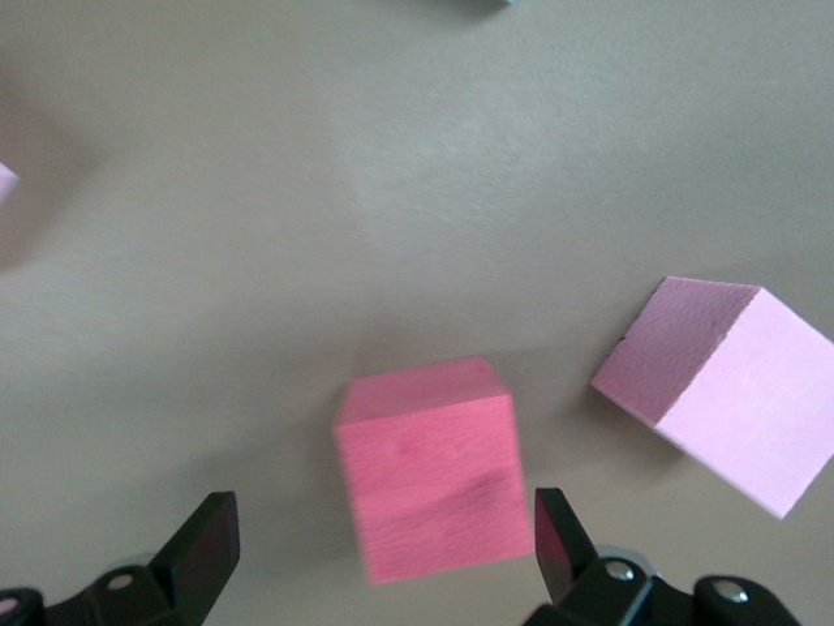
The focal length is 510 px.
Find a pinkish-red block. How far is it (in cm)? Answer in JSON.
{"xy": [426, 437], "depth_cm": 17.0}
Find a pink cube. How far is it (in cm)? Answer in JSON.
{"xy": [717, 365], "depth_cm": 17.3}
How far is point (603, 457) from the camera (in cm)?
23.7
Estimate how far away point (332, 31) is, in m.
0.21
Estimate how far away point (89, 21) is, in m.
0.20
